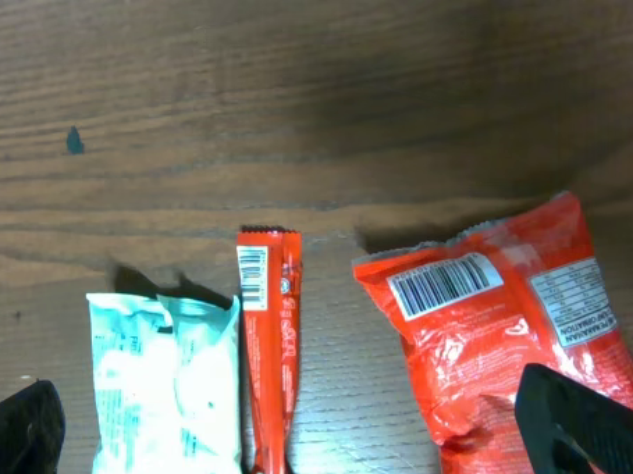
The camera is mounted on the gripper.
Is it wrong to say the pale green packet near [163, 338] isn't to the left of the red packet near [269, 248]?
=> yes
Ranking the objects by how close they appear to the image's bottom edge, closest first, does the red packet near [269, 248] rank above the pale green packet near [163, 338]?
=> no
